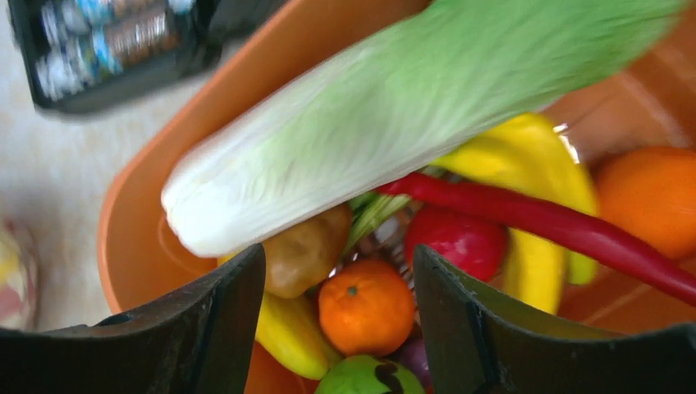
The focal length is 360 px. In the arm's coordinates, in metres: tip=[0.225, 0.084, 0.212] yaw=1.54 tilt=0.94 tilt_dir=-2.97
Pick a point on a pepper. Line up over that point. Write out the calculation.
Pepper: pixel (542, 217)
Spot straight below the gripper: (393, 231)
Offset right in the image ~ 0.098 m
Offset up in the image ~ 0.014 m
Image right, in the arm's axes = (cos(yaw), sin(yaw)) = (cos(1.54), sin(1.54)) = (0.031, 1.000)
Image up, in the arm's axes = (-sin(yaw), cos(yaw)) = (-1.000, 0.031)
Move = offset right * image right + offset up * image up = 0.098 * (0.031, 1.000) + 0.014 * (-1.000, 0.031) = (-0.011, 0.098) m
Target = tip + move = (0.225, 0.084) + (-0.011, 0.098) = (0.214, 0.182) m
Length of the move = sqrt((-0.011)**2 + 0.098**2) = 0.099 m
Lined up to begin with (within 0.02 m)? 0.099 >= 0.02, so no
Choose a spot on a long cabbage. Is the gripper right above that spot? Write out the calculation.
Long cabbage: pixel (479, 59)
Spot straight below the gripper: (393, 231)
Offset right in the image ~ 0.059 m
Offset up in the image ~ 0.087 m
Image right, in the arm's axes = (cos(yaw), sin(yaw)) = (cos(1.54), sin(1.54)) = (0.031, 1.000)
Image up, in the arm's axes = (-sin(yaw), cos(yaw)) = (-1.000, 0.031)
Move = offset right * image right + offset up * image up = 0.059 * (0.031, 1.000) + 0.087 * (-1.000, 0.031) = (-0.085, 0.062) m
Target = tip + move = (0.225, 0.084) + (-0.085, 0.062) = (0.140, 0.146) m
Length of the move = sqrt((-0.085)**2 + 0.062**2) = 0.105 m
Lined up (within 0.02 m)? 0.105 >= 0.02, so no
